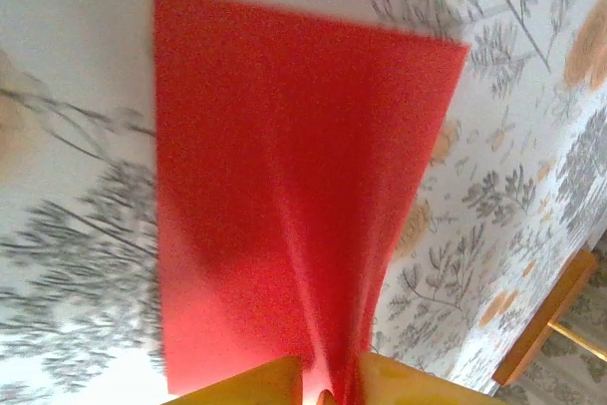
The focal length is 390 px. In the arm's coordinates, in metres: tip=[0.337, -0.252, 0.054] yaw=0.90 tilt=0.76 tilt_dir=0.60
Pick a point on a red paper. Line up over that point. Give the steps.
Red paper: at (300, 121)
Where the gripper would land: (252, 298)
Offset right in the image: about 0.020 m
Offset up in the image: about 0.048 m
Image right, in the arm's axes = (cos(yaw), sin(yaw)) = (cos(0.90), sin(0.90)) = (0.622, 0.783)
Image up, in the arm's axes = (-sin(yaw), cos(yaw)) = (-0.783, 0.622)
Move = offset right * image right + offset up * image up = 0.020 * (0.622, 0.783) + 0.048 * (-0.783, 0.622) = (-0.025, 0.046) m
Goal = tip + move = (0.337, -0.252) + (-0.025, 0.046) = (0.312, -0.206) m
Distance to move = sqrt((-0.025)^2 + 0.046^2) = 0.052 m
Lined up already (within 0.02 m)? 0.052 >= 0.02, so no
